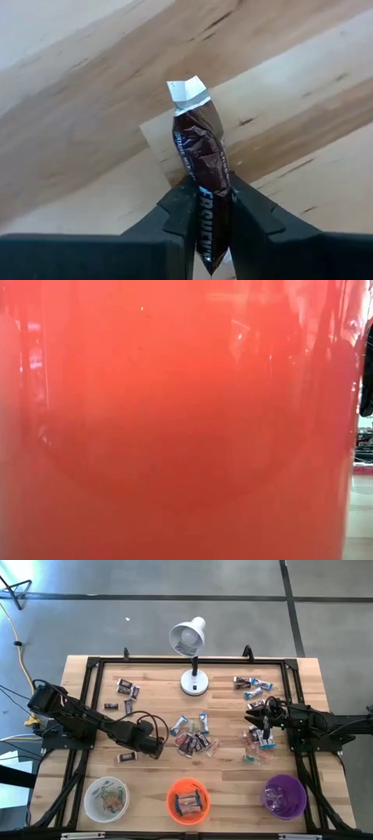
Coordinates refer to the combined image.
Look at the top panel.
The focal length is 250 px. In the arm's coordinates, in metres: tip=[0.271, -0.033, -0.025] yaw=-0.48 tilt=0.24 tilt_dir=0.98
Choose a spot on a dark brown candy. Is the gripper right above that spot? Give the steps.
Dark brown candy: pixel (203, 166)
Where the gripper would land: (212, 186)
Offset right in the picture ~ -0.006 m
Offset up in the picture ~ 0.014 m
Picture right, in the arm's axes = (cos(yaw), sin(yaw)) = (cos(-0.48), sin(-0.48)) = (0.887, -0.462)
Picture up, in the arm's axes = (-sin(yaw), cos(yaw)) = (0.462, 0.887)
Move = offset right * picture right + offset up * picture up = -0.006 * (0.887, -0.462) + 0.014 * (0.462, 0.887) = (0.001, 0.015) m
Target = tip + move = (0.271, -0.033) + (0.001, 0.015) = (0.272, -0.018) m
Length of the move = sqrt(0.001**2 + 0.015**2) = 0.015 m
Lined up (within 0.02 m)? 0.015 < 0.02, so yes
